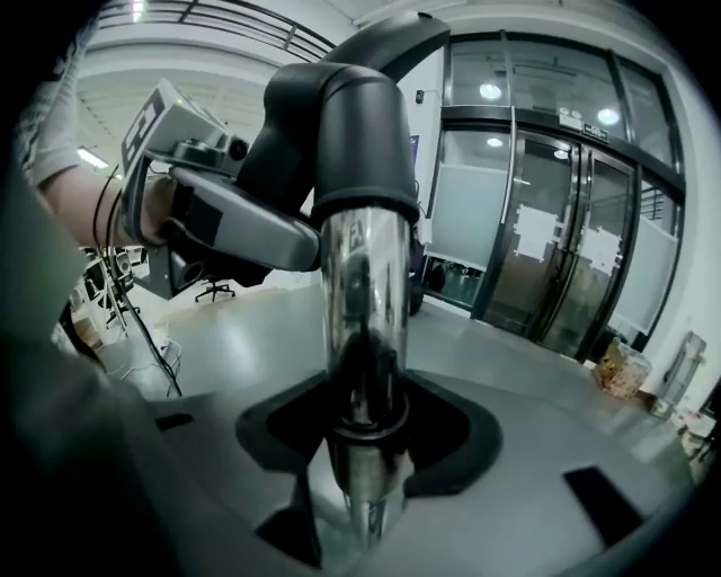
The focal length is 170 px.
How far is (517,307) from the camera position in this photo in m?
1.74

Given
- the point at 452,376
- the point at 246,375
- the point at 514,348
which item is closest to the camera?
the point at 246,375

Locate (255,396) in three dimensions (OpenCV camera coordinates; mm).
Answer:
(-682, 677, 807)

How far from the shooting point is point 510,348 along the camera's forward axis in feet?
5.01

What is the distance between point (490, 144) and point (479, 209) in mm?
888

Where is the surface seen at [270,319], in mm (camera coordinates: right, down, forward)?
(-968, 350, 1545)

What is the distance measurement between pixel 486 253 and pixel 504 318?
901 millimetres

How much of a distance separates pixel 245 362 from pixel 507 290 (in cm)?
281.4

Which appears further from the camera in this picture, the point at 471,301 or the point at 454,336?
the point at 471,301

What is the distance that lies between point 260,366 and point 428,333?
157.3cm

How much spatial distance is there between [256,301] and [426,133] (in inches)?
116.52

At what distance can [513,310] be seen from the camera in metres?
1.78

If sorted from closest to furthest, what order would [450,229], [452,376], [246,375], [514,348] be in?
[246,375] → [452,376] → [514,348] → [450,229]

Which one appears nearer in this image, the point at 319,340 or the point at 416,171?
the point at 319,340

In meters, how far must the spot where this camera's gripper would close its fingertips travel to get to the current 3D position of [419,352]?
1.50

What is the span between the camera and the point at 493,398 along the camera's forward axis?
96.1 cm

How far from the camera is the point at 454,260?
2.18 meters

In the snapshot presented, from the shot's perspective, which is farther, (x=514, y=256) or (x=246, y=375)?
(x=514, y=256)

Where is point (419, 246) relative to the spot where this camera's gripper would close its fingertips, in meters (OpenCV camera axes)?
(0.573, -0.471, 1.673)

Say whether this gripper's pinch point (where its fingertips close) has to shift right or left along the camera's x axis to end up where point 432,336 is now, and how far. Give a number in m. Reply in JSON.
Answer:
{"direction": "right", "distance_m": 0.674}

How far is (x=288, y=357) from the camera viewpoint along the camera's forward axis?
1.15 metres

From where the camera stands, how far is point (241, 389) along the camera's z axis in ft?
2.68

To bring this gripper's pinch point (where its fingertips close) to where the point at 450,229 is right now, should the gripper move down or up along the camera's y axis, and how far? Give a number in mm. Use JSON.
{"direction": "up", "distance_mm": 805}

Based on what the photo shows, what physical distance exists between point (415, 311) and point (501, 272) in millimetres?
1217

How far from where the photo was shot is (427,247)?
2378 mm

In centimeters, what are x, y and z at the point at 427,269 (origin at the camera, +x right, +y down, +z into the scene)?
(90.7, -22.3, 248.5)

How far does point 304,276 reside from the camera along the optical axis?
292.4cm
